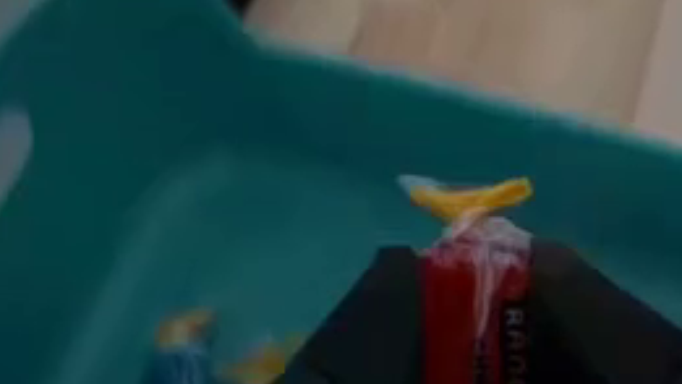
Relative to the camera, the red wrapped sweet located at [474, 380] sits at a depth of 0.096 meters.
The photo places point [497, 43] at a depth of 0.271 meters.
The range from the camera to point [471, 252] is 0.099 meters.
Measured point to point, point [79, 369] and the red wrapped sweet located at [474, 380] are 0.153 meters apart.
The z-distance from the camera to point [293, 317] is 0.229 meters.
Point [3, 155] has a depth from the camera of 0.195 meters.
